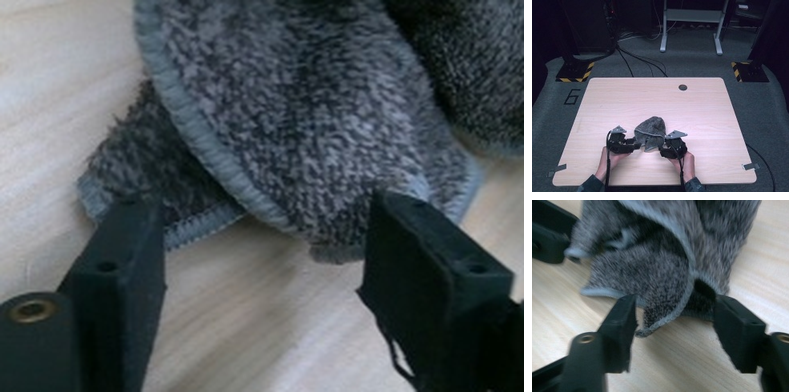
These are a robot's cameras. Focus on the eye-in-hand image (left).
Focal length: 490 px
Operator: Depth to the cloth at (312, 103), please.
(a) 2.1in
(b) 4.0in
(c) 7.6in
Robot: b
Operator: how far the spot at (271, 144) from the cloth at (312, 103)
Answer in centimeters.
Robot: 1.2cm.
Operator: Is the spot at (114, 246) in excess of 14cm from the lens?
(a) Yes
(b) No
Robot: b
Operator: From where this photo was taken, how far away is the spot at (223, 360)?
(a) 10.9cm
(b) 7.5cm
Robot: a
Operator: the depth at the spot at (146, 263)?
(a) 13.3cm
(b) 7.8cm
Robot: b
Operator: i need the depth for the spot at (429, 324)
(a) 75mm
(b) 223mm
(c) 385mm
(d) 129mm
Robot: a
